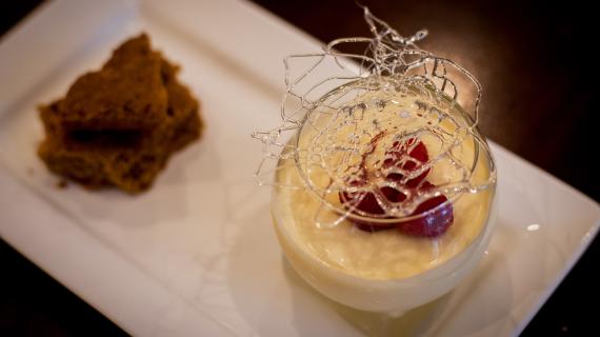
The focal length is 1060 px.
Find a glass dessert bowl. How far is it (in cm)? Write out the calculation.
Pixel: (383, 180)
Edge pixels: (377, 311), (390, 28)
Apparent size = √((390 − 377)² + (311 − 28)²) = 283 px
Actual size ≈ 10.7 cm
Depth = focal length × actual size / apparent size = 1060 × 10.7 / 283 = 40.1 cm
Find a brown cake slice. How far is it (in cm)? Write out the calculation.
Pixel: (118, 137)
Edge pixels: (46, 162), (194, 99)
Apparent size = √((194 − 46)² + (162 − 99)²) = 161 px
Actual size ≈ 7.4 cm
Depth = focal length × actual size / apparent size = 1060 × 7.4 / 161 = 48.7 cm
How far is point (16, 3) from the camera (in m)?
0.587
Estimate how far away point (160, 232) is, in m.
0.479
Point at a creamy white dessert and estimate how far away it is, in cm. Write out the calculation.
Pixel: (386, 250)
Edge pixels: (302, 275), (473, 136)
Apparent size = √((473 − 302)² + (275 − 136)²) = 220 px
Actual size ≈ 8.3 cm
Depth = focal length × actual size / apparent size = 1060 × 8.3 / 220 = 40.0 cm
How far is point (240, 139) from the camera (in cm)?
50.4
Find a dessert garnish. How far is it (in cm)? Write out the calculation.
Pixel: (379, 134)
Edge pixels: (284, 96), (495, 180)
Apparent size = √((495 − 284)² + (180 − 96)²) = 227 px
Actual size ≈ 8.8 cm
Depth = focal length × actual size / apparent size = 1060 × 8.8 / 227 = 41.1 cm
